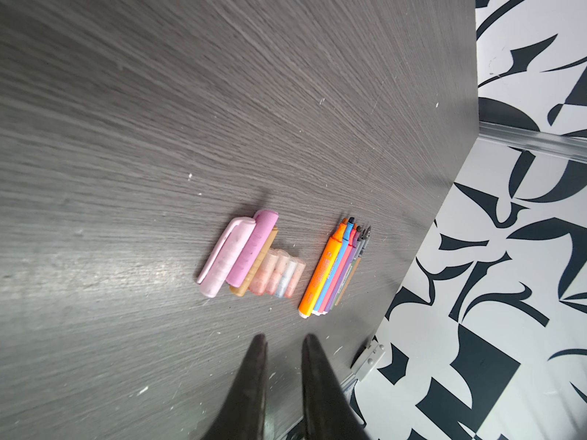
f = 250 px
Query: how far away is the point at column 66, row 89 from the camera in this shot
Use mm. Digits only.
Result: 87
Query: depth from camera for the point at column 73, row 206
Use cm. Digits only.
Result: 10.4
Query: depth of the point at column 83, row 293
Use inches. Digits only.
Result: 4.8
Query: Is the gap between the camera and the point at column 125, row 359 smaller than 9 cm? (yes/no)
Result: no
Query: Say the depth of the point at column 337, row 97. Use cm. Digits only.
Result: 19.9
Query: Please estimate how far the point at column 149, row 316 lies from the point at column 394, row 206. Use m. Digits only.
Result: 0.377
